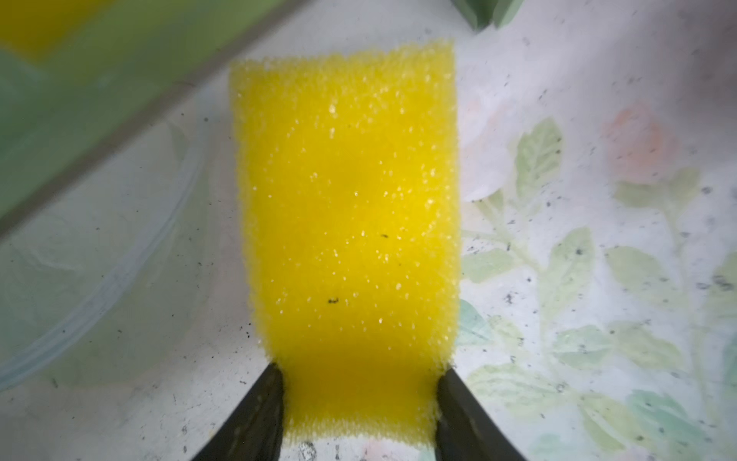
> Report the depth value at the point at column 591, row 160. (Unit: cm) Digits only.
16.9
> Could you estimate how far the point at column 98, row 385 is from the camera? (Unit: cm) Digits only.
18.4
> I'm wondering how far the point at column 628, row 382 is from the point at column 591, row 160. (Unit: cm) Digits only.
13.0
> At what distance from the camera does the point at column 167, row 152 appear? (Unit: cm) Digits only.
19.3
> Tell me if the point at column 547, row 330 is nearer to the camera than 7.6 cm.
nope
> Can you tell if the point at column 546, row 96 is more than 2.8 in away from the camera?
yep
